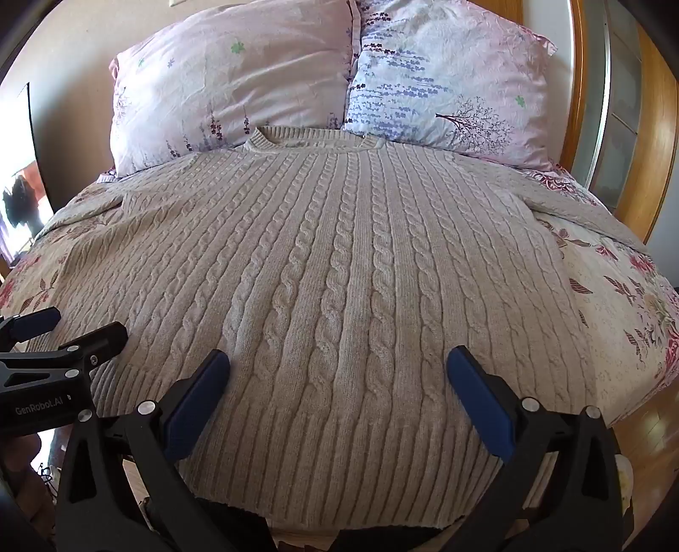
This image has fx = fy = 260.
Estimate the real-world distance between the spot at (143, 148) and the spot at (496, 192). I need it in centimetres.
59.4
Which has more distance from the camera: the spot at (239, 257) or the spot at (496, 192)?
spot at (496, 192)
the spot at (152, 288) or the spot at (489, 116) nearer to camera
spot at (152, 288)
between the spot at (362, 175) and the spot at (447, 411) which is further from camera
spot at (362, 175)
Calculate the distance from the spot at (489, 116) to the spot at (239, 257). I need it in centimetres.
43.2
